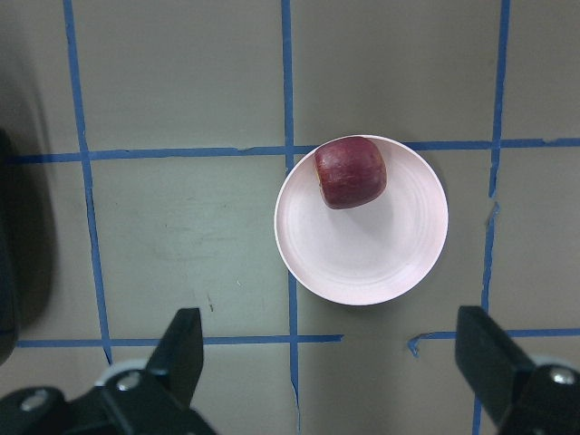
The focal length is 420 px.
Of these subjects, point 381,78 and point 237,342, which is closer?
point 381,78

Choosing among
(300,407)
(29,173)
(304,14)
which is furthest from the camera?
(300,407)

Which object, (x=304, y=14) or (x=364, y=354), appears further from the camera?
(x=364, y=354)

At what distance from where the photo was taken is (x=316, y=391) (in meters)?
0.550

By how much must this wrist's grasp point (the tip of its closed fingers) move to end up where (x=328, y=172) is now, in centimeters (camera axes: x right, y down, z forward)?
(1.9, -8.1, 25.9)

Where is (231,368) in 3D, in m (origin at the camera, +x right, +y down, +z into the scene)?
(-0.084, 0.196, 0.544)

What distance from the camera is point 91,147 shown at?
49.1 cm

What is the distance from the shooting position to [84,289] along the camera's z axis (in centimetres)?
52.4

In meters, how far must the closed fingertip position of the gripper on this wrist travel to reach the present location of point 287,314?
0.380

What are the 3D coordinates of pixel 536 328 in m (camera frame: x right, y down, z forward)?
(0.300, 0.142, 0.531)

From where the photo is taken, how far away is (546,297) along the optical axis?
0.523m

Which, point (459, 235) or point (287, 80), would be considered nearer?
point (287, 80)

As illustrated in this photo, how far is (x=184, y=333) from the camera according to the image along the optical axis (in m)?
0.125

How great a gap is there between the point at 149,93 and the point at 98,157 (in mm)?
96

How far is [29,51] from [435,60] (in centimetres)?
45.3

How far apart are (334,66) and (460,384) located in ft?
1.399

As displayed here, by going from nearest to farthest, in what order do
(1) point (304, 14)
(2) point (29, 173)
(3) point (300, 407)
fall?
1. (1) point (304, 14)
2. (2) point (29, 173)
3. (3) point (300, 407)

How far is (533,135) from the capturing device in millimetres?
485

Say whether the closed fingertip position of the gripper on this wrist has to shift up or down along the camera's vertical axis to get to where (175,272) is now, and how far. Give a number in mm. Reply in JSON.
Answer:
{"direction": "down", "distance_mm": 31}

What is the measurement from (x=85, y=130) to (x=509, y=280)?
535 mm

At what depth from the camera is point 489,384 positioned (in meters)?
0.119

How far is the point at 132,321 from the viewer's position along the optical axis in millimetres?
532

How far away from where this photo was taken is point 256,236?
1.673 feet

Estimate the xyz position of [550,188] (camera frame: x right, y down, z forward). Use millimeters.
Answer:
(297, -32, 497)

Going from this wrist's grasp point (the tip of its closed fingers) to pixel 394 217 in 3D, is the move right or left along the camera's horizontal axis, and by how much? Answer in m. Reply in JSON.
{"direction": "right", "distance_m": 0.103}

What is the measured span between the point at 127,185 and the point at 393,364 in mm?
397

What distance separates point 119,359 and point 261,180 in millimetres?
296
